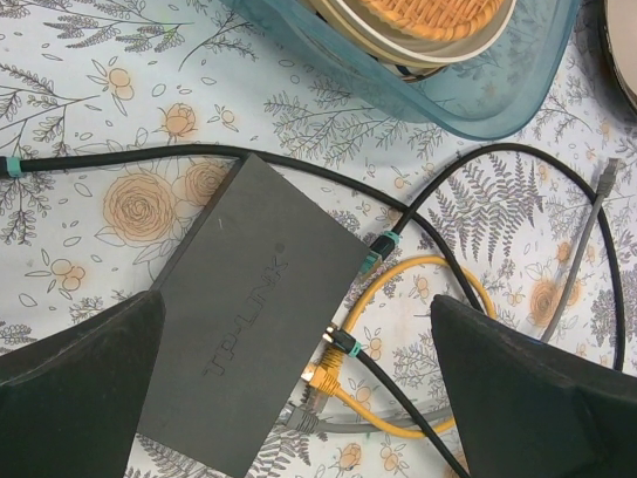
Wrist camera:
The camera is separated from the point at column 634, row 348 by 511 millimeters.
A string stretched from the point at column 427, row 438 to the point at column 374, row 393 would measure 68 millimeters.
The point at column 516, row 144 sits 409 millimeters from the camera.
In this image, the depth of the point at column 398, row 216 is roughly 345 millimeters.
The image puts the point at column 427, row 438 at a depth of 357 millimeters.
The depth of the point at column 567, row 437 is 76 millimeters.
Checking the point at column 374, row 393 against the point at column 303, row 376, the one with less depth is the point at column 303, row 376.
